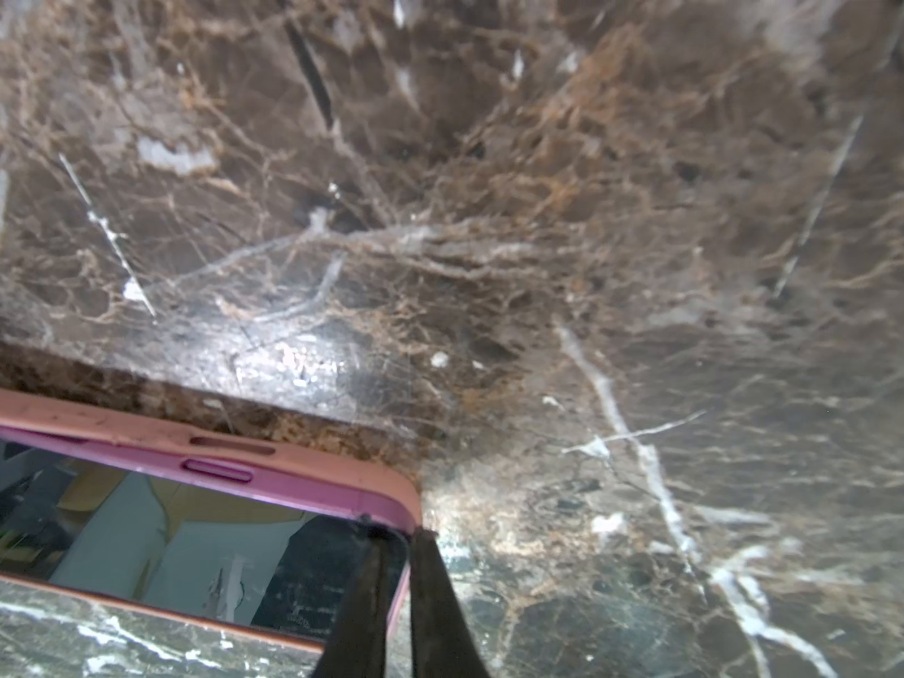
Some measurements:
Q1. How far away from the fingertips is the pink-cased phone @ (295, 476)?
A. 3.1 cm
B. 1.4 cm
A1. A

